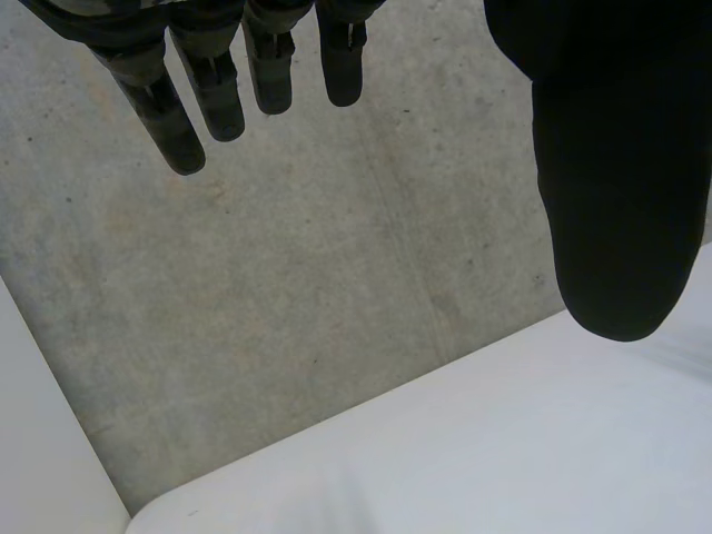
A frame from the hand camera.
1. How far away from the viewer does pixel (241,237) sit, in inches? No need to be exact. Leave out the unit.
27
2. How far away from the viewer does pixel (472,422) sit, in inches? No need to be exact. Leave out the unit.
23
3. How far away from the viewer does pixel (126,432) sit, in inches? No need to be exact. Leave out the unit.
27
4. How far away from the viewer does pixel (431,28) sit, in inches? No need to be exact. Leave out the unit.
28
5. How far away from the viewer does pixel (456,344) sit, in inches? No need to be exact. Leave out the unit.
30
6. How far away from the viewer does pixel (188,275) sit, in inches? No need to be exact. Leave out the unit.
26
